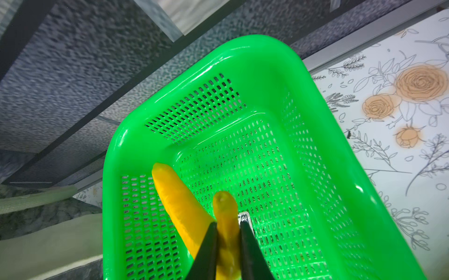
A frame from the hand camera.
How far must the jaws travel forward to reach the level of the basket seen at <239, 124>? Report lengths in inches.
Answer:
Around 6.5 inches to go.
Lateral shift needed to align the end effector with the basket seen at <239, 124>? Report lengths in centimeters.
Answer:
Probably 1.8 centimeters right.
